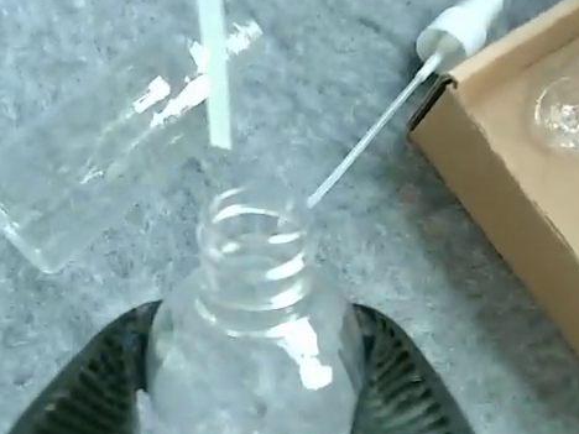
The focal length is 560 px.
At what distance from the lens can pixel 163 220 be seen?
0.201 m

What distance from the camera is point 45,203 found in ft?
0.645

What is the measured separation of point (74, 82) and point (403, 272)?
0.144 metres

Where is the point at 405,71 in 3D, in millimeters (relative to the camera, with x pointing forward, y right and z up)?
(233, 48, 60)

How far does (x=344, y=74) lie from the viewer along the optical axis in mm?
228

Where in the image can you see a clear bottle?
(259,289)

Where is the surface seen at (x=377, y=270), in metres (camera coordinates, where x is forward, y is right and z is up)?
(0.207, 0.033, -0.020)

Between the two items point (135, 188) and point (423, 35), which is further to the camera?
point (423, 35)

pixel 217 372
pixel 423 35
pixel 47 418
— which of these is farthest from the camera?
pixel 423 35

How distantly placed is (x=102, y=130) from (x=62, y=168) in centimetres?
2.0

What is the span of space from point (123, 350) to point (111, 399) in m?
0.013

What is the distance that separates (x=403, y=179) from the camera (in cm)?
21.8

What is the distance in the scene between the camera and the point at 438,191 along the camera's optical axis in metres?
0.219

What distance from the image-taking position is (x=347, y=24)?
236 mm

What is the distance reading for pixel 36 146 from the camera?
0.664 ft

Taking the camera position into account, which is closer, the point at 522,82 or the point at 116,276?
the point at 116,276

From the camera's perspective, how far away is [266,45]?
22.8 centimetres

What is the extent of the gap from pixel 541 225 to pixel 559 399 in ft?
0.222
